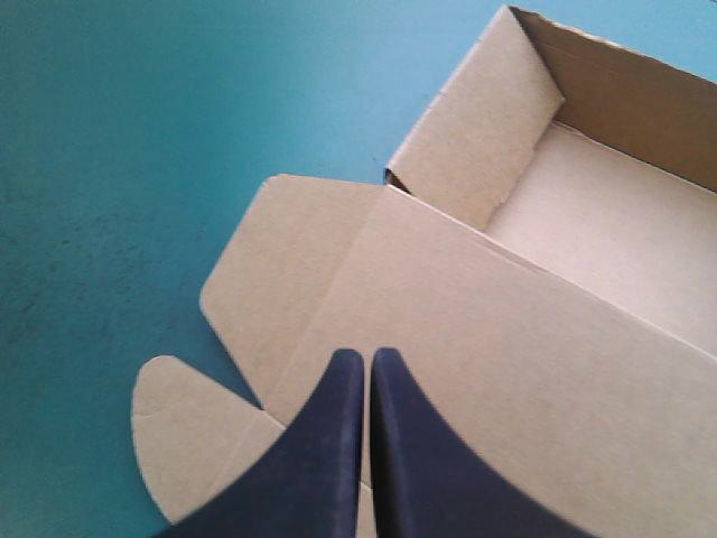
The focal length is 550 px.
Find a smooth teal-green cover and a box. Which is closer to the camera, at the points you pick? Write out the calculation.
Smooth teal-green cover: pixel (150, 112), depth ~ 54.6 cm
Box: pixel (586, 336), depth ~ 33.5 cm
Depths: 33.5 < 54.6
Answer: box
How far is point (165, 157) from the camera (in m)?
0.522
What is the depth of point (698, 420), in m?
0.314
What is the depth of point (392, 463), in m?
0.077
